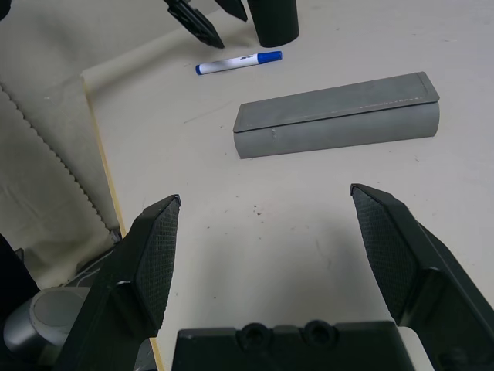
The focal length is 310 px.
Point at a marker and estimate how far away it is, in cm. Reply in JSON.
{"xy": [259, 58], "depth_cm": 38.2}
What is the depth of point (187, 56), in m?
0.48
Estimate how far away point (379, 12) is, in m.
0.41
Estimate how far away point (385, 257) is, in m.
0.10
